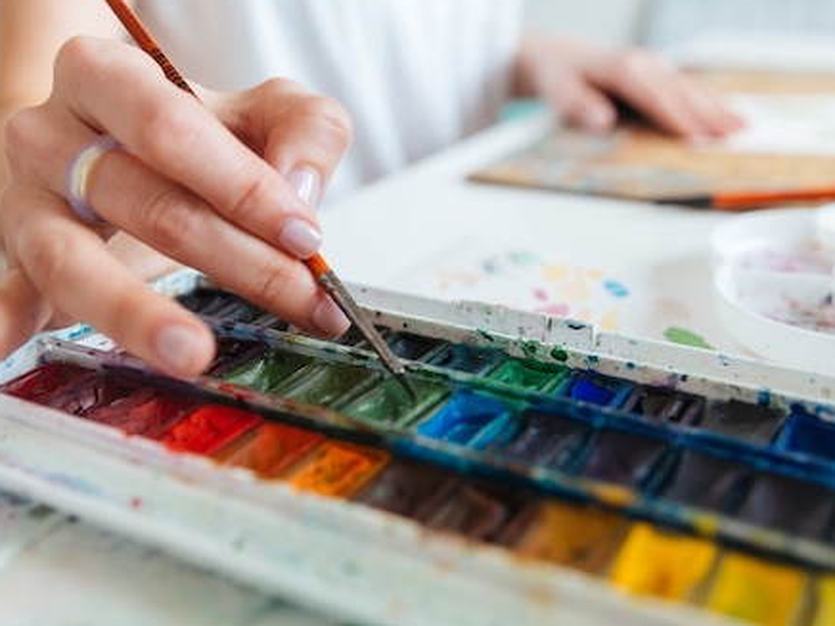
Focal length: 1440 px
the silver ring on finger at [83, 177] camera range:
0.321 m.
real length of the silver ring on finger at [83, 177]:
0.019 m.
